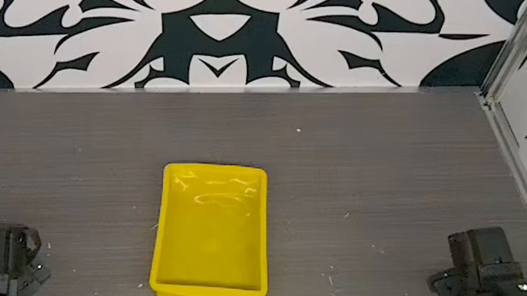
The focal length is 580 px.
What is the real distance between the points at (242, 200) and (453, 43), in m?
0.56
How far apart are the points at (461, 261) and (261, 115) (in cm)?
62.5
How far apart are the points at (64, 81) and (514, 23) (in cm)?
93.4
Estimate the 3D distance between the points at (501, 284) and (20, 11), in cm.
93.8
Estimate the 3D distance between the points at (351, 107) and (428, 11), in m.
0.24
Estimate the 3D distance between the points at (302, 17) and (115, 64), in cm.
39.8
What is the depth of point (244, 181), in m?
1.06
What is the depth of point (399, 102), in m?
1.26
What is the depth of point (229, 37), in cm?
118.1
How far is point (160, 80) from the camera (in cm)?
125.9
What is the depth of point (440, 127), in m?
1.22
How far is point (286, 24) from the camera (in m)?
1.16
